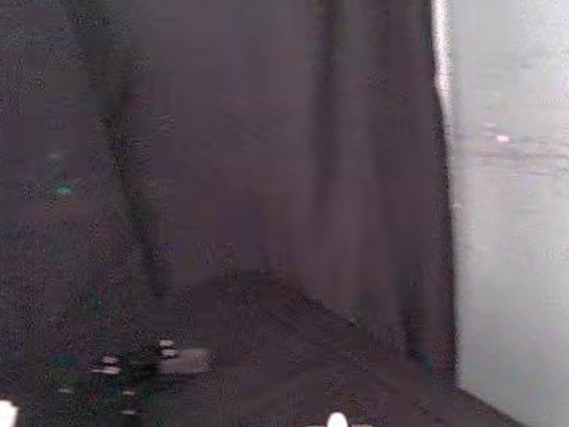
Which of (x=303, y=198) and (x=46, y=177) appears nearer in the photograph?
(x=46, y=177)

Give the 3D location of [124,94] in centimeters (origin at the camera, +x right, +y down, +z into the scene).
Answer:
(-22.2, -16.4, 75.1)

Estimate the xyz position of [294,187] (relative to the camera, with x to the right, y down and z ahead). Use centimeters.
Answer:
(1.7, -4.1, 85.0)

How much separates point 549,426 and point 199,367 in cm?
65.4

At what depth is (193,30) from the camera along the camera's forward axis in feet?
2.47

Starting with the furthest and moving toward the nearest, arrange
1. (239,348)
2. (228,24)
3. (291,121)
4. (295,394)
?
(291,121), (228,24), (239,348), (295,394)

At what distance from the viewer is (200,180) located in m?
0.82

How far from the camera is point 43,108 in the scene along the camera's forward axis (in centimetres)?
70.4

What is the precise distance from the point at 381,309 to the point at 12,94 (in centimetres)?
64.4

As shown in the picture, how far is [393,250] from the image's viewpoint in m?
0.88

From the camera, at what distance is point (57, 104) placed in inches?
27.94

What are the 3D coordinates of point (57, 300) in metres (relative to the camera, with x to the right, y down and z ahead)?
(-0.328, 0.126, 0.767)

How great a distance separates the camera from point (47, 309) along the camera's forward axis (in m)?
0.76

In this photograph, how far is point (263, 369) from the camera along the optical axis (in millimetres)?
581

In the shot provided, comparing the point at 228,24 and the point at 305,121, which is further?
the point at 305,121

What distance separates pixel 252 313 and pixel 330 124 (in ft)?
1.04

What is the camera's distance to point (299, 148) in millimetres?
833

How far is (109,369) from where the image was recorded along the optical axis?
1.248ft

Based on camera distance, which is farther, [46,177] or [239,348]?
[46,177]

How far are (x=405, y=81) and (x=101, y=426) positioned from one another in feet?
2.11

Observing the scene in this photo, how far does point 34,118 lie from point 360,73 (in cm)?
46.0

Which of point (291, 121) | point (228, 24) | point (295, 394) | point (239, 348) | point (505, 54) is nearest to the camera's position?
point (295, 394)

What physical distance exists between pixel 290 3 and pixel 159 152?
28.6 centimetres
